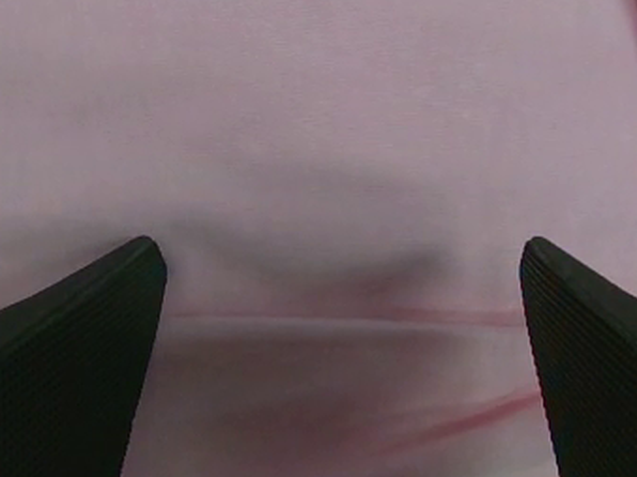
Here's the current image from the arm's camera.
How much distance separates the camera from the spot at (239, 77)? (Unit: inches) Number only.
6.3
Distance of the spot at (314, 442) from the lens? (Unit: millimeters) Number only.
166
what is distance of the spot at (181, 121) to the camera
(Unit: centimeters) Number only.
15.8
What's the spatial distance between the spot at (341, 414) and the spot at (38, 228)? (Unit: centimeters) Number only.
7.5
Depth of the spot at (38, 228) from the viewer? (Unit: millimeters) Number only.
151
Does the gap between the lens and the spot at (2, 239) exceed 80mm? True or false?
True
